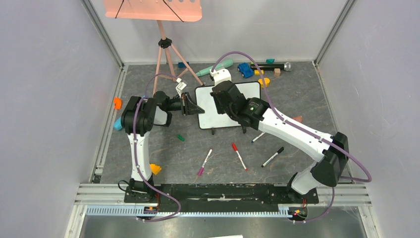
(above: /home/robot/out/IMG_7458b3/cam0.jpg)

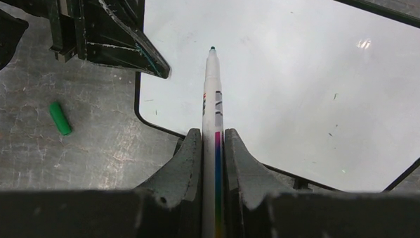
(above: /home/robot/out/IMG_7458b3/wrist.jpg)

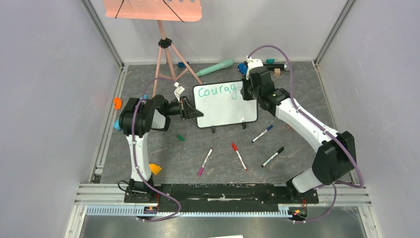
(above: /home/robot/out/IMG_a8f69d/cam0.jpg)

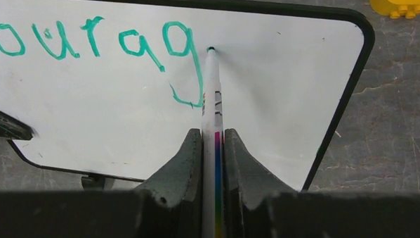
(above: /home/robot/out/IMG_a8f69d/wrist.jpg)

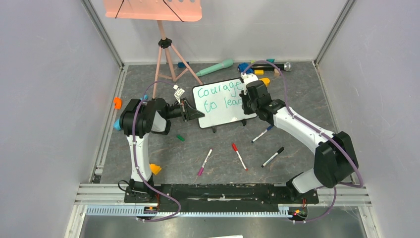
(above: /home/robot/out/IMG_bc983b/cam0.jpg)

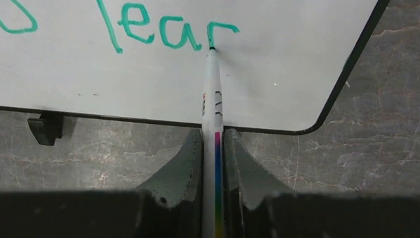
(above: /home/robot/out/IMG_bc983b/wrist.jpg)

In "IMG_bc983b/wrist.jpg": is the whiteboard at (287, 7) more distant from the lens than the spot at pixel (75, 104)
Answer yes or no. No
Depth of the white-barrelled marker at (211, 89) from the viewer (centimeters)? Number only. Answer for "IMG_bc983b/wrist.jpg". 15.7
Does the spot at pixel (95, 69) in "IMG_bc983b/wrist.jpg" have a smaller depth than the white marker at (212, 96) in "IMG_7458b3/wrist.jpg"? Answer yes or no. No
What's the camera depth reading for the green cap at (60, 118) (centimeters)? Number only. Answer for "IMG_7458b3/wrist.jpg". 37.8
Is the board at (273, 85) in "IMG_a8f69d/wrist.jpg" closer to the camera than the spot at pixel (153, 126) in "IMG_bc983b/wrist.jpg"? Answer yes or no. Yes
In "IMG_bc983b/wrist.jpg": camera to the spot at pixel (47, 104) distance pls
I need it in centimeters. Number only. 24.8
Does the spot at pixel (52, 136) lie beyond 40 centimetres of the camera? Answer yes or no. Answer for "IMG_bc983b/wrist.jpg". No
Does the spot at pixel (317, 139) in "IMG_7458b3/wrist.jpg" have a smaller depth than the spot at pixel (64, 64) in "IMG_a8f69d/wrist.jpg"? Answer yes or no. No
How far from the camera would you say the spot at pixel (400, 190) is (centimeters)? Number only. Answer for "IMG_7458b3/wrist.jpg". 38.2
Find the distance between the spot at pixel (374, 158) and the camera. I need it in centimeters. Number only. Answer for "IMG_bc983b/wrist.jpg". 27.4
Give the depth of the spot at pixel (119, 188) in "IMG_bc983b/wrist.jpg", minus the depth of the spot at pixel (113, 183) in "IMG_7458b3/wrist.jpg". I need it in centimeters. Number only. -9.4
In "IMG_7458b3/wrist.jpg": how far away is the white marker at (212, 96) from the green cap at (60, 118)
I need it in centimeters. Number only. 29.5
